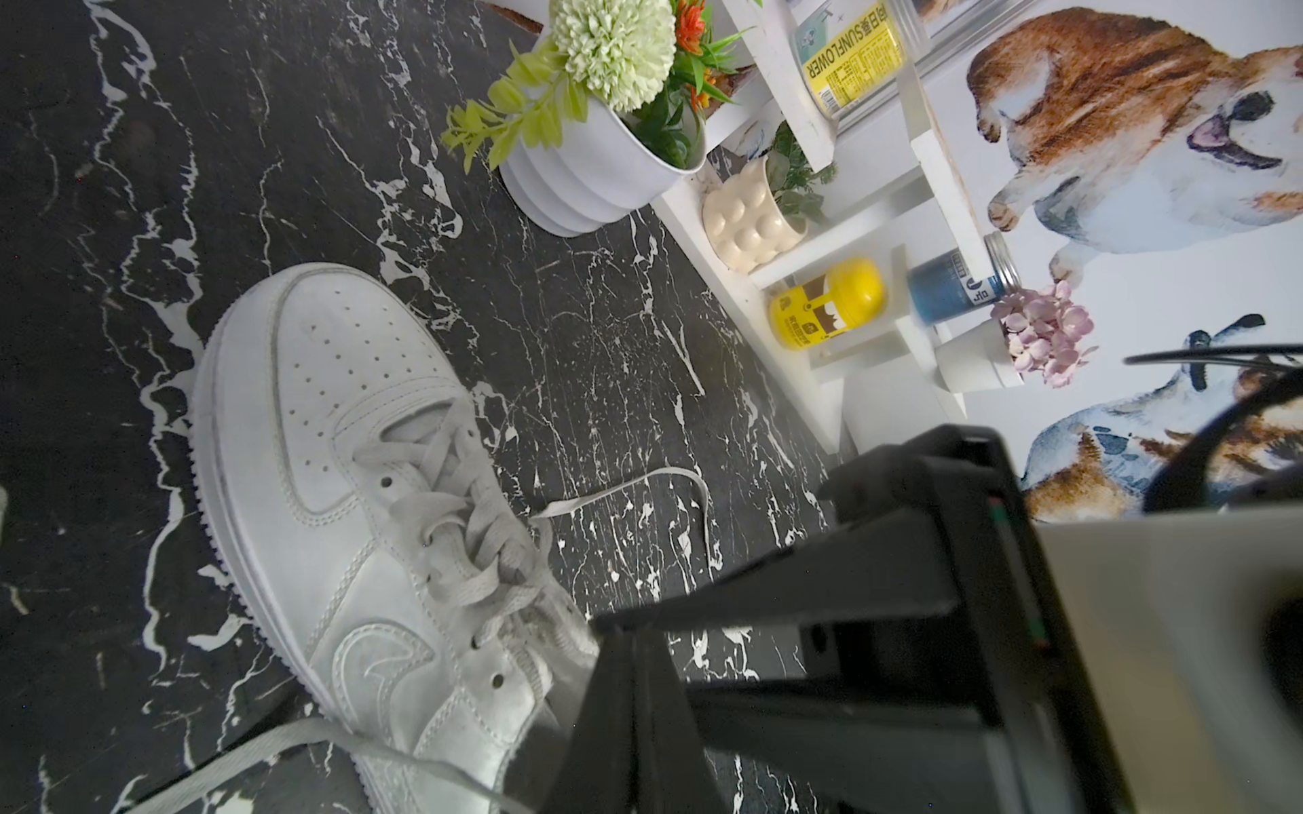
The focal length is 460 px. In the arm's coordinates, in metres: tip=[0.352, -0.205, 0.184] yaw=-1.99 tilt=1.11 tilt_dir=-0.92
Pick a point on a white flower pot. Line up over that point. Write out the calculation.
White flower pot: at (581, 184)
Spot straight below the gripper: (461, 643)
Gap right in the image ≈ 0.052 m
Gap up in the image ≈ 0.253 m
Image right, in the arm's axes = (cos(yaw), sin(yaw)) = (cos(-1.99), sin(-1.99)) = (-0.407, -0.913)
Image up, in the arm's axes = (-sin(yaw), cos(yaw)) = (0.913, -0.407)
Move = gap right * image right + gap up * image up = 0.052 * (-0.407, -0.913) + 0.253 * (0.913, -0.407) = (0.210, -0.150) m
New position = tip + move = (0.352, -0.205) + (0.210, -0.150) = (0.562, -0.355) m
Distance to move = sqrt(0.210^2 + (-0.150)^2) = 0.258 m
Lined up before the move (within 0.02 m)? 0.258 >= 0.02, so no
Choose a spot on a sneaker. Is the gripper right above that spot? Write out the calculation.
Sneaker: at (404, 597)
Spot straight below the gripper: (461, 643)
Gap right in the image ≈ -0.013 m
Gap up in the image ≈ 0.013 m
Image right, in the arm's axes = (cos(yaw), sin(yaw)) = (cos(-1.99), sin(-1.99)) = (-0.407, -0.913)
Image up, in the arm's axes = (-sin(yaw), cos(yaw)) = (0.913, -0.407)
Move = gap right * image right + gap up * image up = -0.013 * (-0.407, -0.913) + 0.013 * (0.913, -0.407) = (0.017, 0.007) m
New position = tip + move = (0.352, -0.205) + (0.017, 0.007) = (0.369, -0.198) m
Distance to move = sqrt(0.017^2 + 0.007^2) = 0.018 m
Lined up (within 0.02 m)? 0.018 < 0.02, so yes
